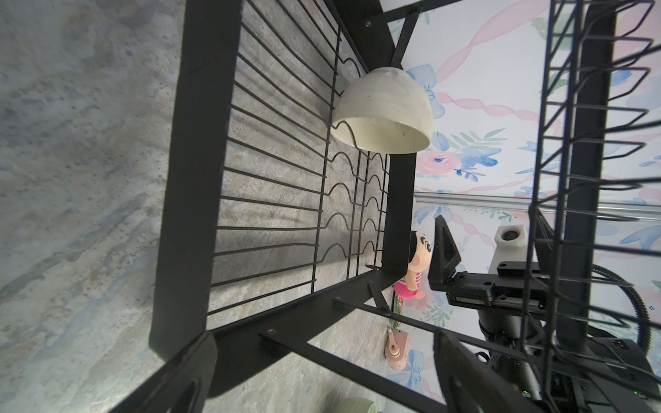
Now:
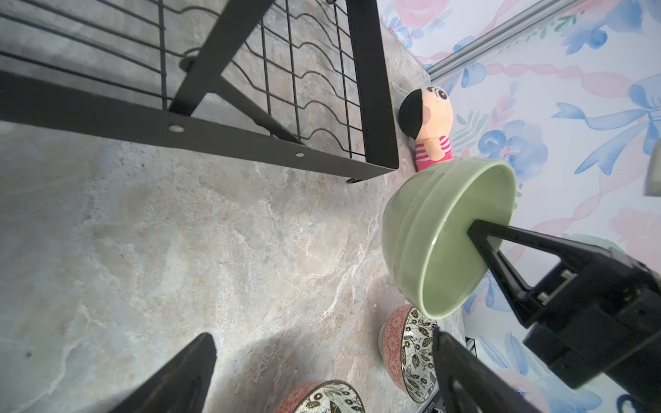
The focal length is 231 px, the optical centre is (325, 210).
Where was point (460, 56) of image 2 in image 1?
[439, 197]
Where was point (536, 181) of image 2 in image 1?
[461, 314]
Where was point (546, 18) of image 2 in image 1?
[496, 208]
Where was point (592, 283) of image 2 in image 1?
out of view
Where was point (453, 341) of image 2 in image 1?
on the gripper
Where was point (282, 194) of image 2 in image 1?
[327, 333]
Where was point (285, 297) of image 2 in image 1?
out of view
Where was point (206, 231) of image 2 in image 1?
[288, 379]
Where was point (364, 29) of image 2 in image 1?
[403, 203]
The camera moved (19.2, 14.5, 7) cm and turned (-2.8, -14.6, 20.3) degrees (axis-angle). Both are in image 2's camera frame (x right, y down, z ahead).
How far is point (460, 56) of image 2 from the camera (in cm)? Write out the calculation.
In image 1: (439, 197)
Lens distortion: small, but non-square pixels can throw off triangulation
Estimated depth ≈ 64.6 cm
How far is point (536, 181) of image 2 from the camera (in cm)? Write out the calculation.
In image 1: (461, 314)
Lens distortion: small, but non-square pixels can throw off triangulation
Estimated depth ≈ 54.8 cm
